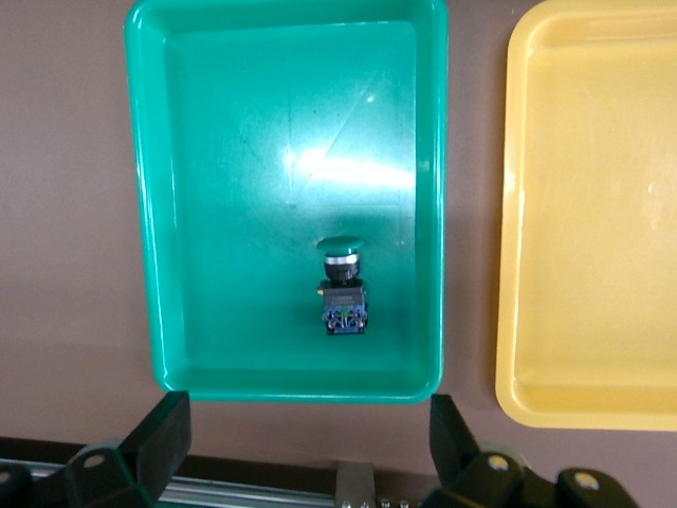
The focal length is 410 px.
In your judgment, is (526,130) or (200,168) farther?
(200,168)

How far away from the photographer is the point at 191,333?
14.85 inches

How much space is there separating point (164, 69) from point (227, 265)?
6.86 inches

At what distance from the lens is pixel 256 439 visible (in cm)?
38.8

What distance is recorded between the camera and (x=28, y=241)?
1.232 feet

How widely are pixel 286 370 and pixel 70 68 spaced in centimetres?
32.5

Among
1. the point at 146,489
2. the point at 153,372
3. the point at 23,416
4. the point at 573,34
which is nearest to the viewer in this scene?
the point at 146,489

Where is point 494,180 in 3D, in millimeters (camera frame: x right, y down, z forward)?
(127, -62, 338)

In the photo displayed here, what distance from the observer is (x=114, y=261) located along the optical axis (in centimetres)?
37.3

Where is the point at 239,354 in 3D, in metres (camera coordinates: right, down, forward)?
(-0.094, 0.091, 0.377)

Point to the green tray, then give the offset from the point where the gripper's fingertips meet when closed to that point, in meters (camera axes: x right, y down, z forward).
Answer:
[153, 213], offset (-0.147, -0.095, 0.180)

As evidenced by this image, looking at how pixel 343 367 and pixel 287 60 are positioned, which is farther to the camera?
pixel 343 367

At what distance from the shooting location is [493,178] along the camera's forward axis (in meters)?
0.338

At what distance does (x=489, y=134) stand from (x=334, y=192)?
0.443 feet

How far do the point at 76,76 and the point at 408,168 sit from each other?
296mm

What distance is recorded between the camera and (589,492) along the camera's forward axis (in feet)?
0.301

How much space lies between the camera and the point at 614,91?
0.321m

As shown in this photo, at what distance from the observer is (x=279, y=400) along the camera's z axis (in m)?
0.356

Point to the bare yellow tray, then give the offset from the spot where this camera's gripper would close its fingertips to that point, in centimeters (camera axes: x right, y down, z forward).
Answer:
(592, 213), offset (21.9, -9.5, 17.2)
